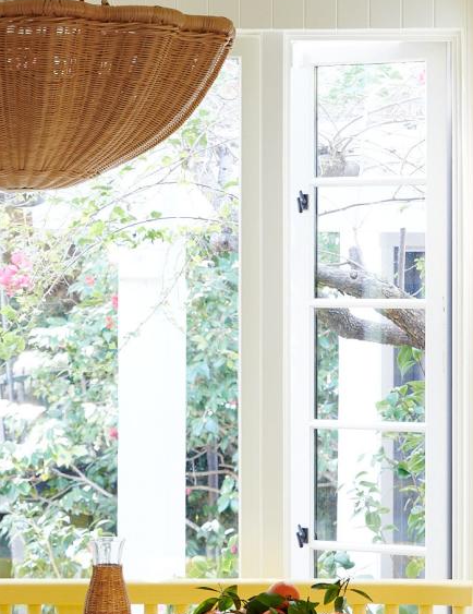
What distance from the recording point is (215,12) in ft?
11.7

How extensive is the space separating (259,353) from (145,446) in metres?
0.39

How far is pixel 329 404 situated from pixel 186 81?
162cm

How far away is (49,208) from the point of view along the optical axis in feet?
12.0

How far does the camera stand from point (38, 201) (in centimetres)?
366

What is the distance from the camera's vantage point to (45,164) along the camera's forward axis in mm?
2198

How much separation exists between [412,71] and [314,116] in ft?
0.92

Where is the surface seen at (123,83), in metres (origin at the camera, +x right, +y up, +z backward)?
(-0.17, 0.33, -2.08)

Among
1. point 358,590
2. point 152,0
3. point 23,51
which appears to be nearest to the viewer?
point 23,51

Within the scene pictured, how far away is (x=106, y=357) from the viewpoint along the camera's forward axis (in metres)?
3.65

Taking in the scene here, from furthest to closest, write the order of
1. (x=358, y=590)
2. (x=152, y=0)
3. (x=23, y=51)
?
(x=152, y=0)
(x=358, y=590)
(x=23, y=51)

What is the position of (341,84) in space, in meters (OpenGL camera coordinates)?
(0.27, 0.58, -3.65)

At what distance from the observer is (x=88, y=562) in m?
3.63

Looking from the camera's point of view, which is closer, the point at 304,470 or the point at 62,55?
the point at 62,55

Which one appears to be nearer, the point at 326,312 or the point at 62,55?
the point at 62,55

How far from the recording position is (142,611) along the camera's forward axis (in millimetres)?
3474

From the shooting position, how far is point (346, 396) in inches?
143

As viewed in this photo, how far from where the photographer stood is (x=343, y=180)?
3627 mm

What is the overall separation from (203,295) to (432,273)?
0.60 meters

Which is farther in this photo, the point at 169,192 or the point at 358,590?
the point at 169,192

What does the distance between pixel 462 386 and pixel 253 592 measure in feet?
2.49

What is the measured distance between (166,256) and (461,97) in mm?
866

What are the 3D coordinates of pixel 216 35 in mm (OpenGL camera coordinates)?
(-31, 415, -2144)
